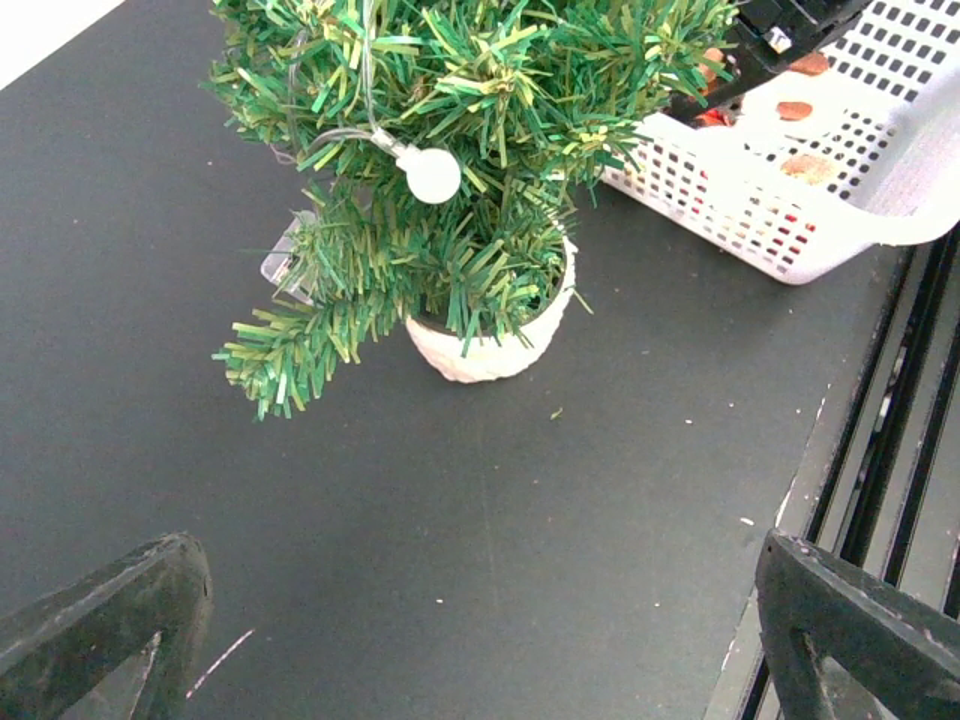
Input: Could you estimate the x, y, z coordinates of the white bulb relative to the camera? I'd like them in metres, and the axes are x right, y down, z forward.
Output: -0.014, -0.056, 0.167
